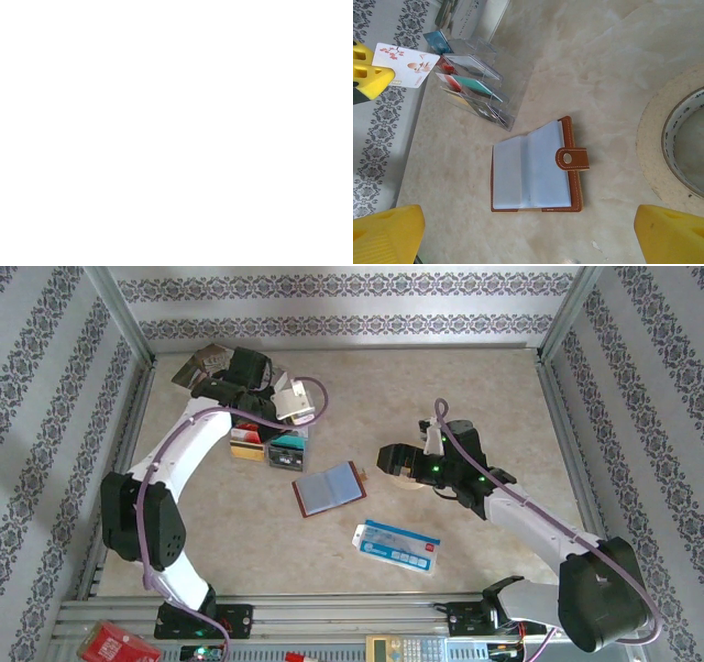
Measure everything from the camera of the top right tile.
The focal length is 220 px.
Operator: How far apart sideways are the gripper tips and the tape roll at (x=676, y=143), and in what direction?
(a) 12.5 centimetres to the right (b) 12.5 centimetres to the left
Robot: a
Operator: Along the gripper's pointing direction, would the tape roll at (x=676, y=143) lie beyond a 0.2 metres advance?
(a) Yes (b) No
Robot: b
